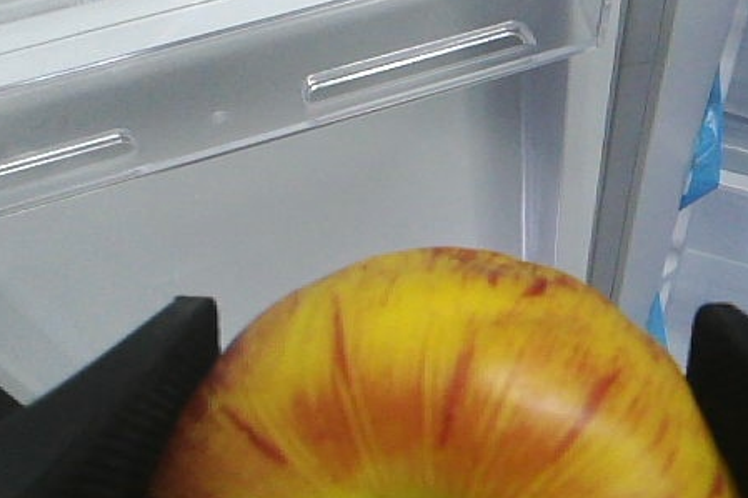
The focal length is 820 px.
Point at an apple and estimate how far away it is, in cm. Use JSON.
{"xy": [440, 413], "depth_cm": 8.7}
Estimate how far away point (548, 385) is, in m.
0.088
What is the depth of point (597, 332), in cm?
9.5
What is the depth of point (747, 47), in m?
1.013
